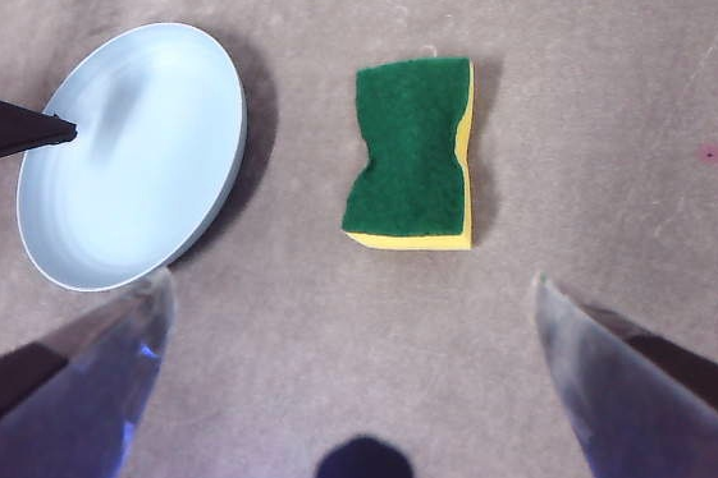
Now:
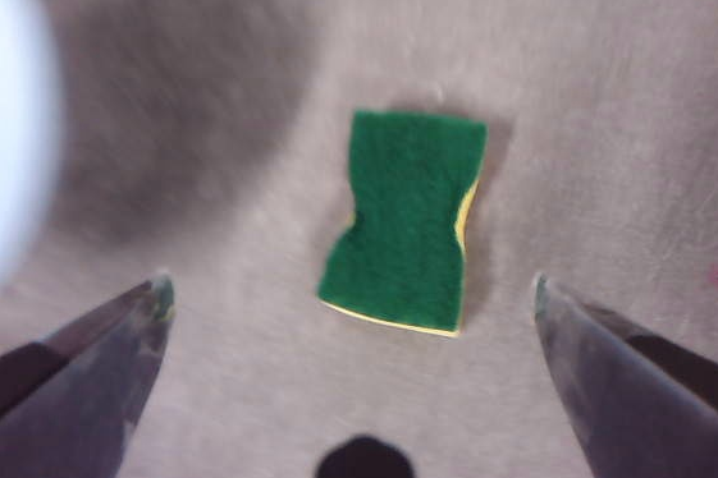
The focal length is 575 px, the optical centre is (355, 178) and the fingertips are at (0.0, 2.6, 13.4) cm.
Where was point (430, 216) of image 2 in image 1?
[429, 142]
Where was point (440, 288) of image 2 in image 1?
[443, 198]
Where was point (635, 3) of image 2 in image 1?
out of view
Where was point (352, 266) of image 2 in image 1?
[368, 196]
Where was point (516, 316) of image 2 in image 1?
[524, 223]
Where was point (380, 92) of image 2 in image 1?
[382, 59]
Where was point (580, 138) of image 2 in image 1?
[562, 62]
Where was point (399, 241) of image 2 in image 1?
[405, 168]
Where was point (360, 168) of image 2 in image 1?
[366, 116]
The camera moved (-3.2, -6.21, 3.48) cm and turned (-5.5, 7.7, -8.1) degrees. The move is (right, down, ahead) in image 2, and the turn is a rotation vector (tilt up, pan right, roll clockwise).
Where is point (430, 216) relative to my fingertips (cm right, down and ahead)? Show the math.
Match in image 1: (429, 142)
Lens distortion: small
With the camera's turn undone = (429, 142) rotated by (5.5, -7.7, 8.1) degrees = (360, 92)
Parallax in y = 92 − 216 = -124 px
Pixels from centre = 92 − 178 = -86 px
Depth = (focal length × move down − pixels from centre × move ahead) ÷ parallax = (575 × (-6.21) − (-86) × 3.48) ÷ (-124) = (-3570.75 − (-299.28)) ÷ (-124) = -3271.47 ÷ (-124) = 26.4 cm
Right of the camera = (x − centre x) × depth ÷ focal length = (430 − 355) × 26.4 ÷ 575 = 3.4 cm
Down from the camera = (y − centre y) × depth ÷ focal length = (216 − 178) × 26.4 ÷ 575 = 1.7 cm
From the fingertips = (right, down, depth) − fingertips = (3.4, 1.7, 26.4) − (0.0, 2.6, 13.4) = (3.4, -0.9, 13.0) cm
Between the fingers? no
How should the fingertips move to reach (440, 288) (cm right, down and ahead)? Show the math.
Match in image 1: (443, 198)
Lens distortion: small
With the camera's turn undone = (443, 198) rotated by (5.5, -7.7, 8.1) degrees = (366, 150)
Parallax in y = 150 − 288 = -138 px
Pixels from centre = 150 − 178 = -28 px
Depth = (focal length × move down − pixels from centre × move ahead) ÷ parallax = (575 × (-6.21) − (-28) × 3.48) ÷ (-138) = (-3570.75 − (-97.44)) ÷ (-138) = -3473.31 ÷ (-138) = 25.2 cm
Right of the camera = (x − centre x) × depth ÷ focal length = (440 − 355) × 25.2 ÷ 575 = 3.7 cm
Down from the camera = (y − centre y) × depth ÷ focal length = (288 − 178) × 25.2 ÷ 575 = 4.8 cm
From the fingertips = (right, down, depth) − fingertips = (3.7, 4.8, 25.2) − (0.0, 2.6, 13.4) = (3.7, 2.2, 11.8) cm
Between the fingers? no
